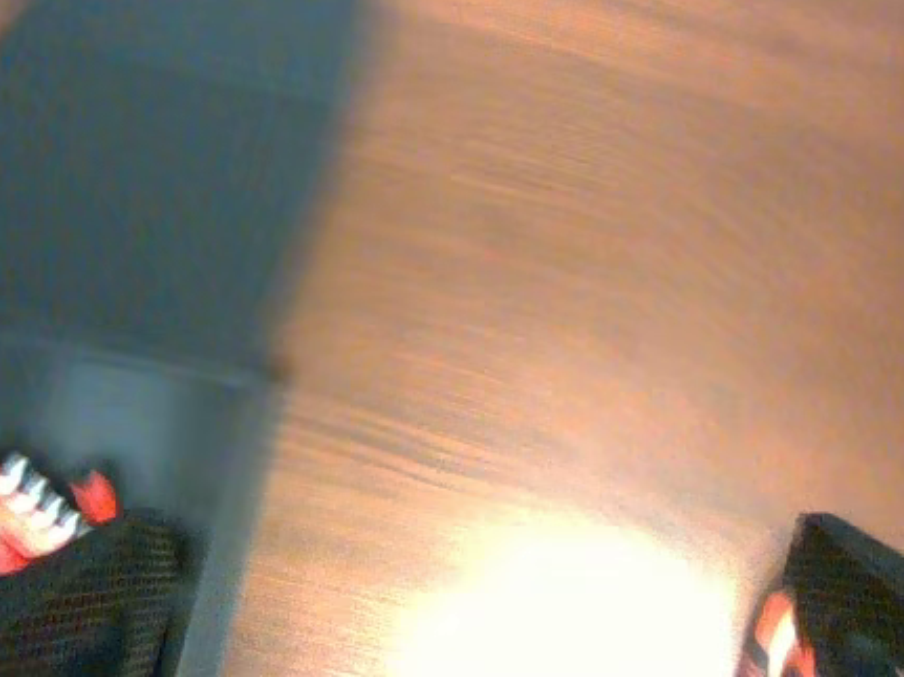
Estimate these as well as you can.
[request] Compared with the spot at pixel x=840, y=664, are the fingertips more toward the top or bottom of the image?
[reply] top
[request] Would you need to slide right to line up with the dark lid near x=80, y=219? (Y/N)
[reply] N
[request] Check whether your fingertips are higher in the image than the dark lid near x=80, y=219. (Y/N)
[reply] N
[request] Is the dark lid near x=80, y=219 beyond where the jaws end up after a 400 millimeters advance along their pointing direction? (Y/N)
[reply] N
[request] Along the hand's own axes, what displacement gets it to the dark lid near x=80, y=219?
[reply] left 200 millimeters; down 33 millimeters; forward 250 millimeters
